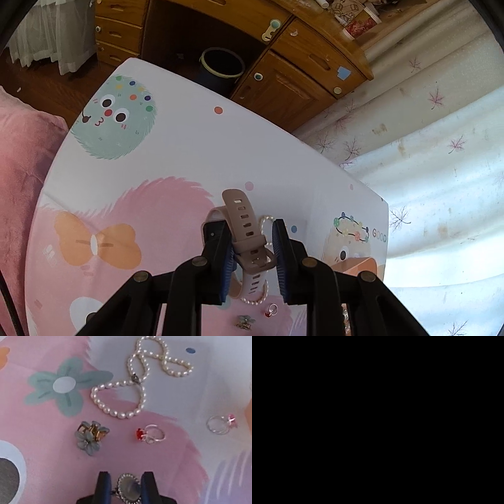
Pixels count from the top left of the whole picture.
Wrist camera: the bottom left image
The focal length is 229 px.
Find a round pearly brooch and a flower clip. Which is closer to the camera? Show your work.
Round pearly brooch: pixel (128, 490), depth ≈ 12.8 cm
Flower clip: pixel (91, 437), depth ≈ 15.1 cm
Depths: 12.8 < 15.1
Closer to the camera: round pearly brooch
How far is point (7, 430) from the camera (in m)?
0.17
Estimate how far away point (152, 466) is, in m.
0.15
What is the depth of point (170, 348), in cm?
23.3
